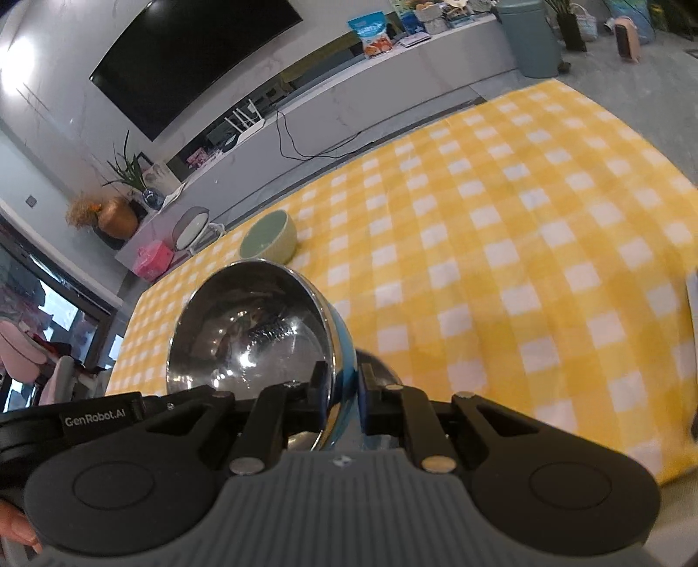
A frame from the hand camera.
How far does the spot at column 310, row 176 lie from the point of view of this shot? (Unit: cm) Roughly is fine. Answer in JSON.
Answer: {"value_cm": 156}
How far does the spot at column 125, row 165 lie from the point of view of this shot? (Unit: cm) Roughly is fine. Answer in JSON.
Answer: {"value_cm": 182}
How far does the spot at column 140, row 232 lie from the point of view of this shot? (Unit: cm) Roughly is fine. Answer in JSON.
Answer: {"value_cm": 205}
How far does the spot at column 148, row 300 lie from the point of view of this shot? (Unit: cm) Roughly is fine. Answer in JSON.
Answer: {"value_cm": 78}
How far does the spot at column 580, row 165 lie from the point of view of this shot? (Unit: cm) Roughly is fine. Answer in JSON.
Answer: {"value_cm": 29}
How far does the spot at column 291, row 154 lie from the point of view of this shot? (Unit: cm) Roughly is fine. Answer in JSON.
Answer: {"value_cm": 168}
